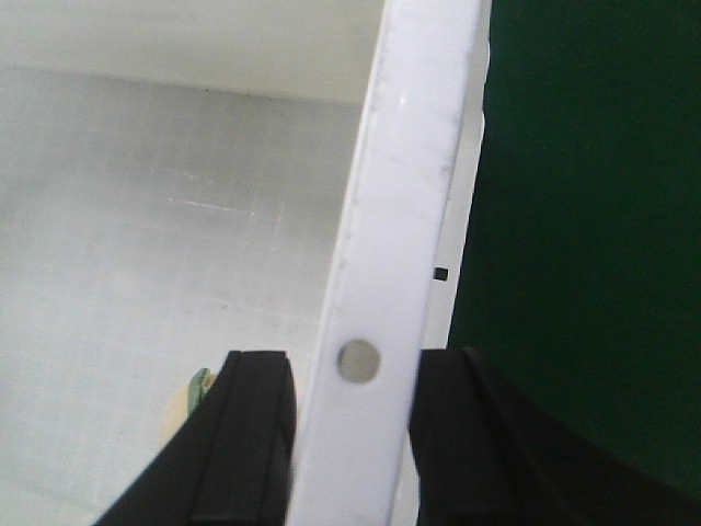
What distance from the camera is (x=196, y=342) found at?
328 mm

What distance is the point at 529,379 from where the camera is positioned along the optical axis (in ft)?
1.069

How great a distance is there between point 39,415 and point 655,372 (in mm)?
373

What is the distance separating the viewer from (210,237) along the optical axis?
337 mm

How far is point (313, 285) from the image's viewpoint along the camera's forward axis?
33.4 cm

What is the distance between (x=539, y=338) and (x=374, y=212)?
0.877ft

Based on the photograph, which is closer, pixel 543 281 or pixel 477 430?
pixel 477 430

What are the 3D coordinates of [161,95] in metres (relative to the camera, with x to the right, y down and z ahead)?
(-0.126, -0.100, 0.363)

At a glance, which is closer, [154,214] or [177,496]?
[177,496]

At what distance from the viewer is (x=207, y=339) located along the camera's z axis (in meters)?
0.329

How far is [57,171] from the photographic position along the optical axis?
0.369 m

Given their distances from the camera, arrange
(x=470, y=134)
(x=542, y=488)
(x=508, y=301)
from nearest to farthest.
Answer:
(x=542, y=488), (x=470, y=134), (x=508, y=301)

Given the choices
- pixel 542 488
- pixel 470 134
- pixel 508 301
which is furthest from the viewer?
pixel 508 301

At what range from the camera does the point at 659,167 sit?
0.324m

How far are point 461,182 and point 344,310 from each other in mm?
199

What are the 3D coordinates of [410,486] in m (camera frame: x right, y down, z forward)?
(0.023, 0.093, 0.211)

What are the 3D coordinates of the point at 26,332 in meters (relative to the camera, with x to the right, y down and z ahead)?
(-0.208, 0.055, 0.352)

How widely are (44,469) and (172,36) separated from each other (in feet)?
0.902

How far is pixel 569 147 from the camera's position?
0.336 m

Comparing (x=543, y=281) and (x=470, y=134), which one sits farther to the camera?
(x=543, y=281)

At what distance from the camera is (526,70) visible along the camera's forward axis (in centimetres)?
34.7

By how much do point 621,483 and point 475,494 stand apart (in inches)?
0.73
